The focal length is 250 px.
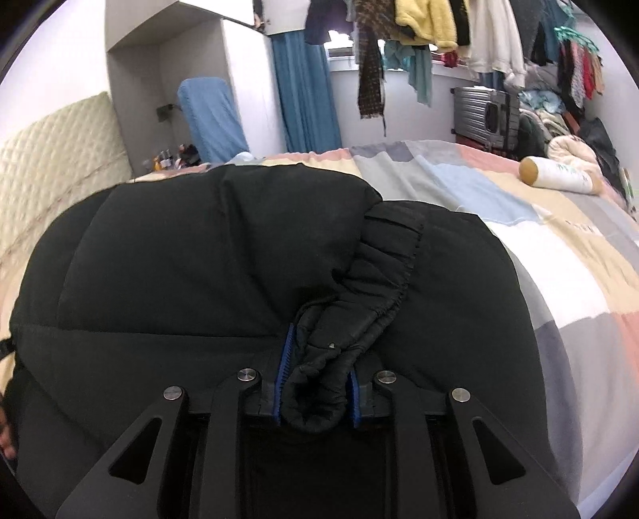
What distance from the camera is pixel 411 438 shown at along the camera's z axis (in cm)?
4.8

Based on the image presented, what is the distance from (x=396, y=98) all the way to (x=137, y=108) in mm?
1742

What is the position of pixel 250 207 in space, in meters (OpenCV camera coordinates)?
(-0.030, -0.026, 0.105)

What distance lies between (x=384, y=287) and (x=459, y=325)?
1.49 inches

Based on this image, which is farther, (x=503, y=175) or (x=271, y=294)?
(x=503, y=175)

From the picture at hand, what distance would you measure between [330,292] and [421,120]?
2.071m

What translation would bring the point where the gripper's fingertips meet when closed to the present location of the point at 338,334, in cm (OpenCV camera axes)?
(0.7, -1.1, -4.1)

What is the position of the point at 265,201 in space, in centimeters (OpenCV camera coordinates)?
(-2.3, -2.9, 10.7)

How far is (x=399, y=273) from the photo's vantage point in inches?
3.98

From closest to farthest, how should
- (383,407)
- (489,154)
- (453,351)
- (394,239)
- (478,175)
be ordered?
(383,407) → (453,351) → (394,239) → (478,175) → (489,154)

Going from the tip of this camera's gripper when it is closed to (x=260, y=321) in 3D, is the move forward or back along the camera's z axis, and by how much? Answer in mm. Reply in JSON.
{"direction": "back", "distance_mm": 30}

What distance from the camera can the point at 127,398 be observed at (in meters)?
0.075

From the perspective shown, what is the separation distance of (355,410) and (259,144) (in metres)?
1.464

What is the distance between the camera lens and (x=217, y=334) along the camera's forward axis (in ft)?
0.313

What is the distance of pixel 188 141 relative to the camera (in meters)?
1.069

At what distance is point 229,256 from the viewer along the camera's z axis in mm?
101

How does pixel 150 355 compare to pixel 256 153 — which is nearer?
pixel 150 355

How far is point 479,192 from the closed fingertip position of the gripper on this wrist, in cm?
38.5

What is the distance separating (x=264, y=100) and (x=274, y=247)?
158.2cm

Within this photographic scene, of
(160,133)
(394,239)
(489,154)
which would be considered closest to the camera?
(394,239)

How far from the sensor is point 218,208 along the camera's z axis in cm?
10.9

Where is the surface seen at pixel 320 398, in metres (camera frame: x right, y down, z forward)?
(0.001, 0.046, 0.077)

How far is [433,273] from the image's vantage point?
0.104 m

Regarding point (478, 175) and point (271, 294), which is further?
point (478, 175)

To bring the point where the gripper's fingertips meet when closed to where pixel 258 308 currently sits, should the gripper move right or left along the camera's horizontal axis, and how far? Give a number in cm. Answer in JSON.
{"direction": "left", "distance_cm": 2.6}

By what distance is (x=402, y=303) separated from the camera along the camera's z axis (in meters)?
0.100

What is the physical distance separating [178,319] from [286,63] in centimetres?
192.4
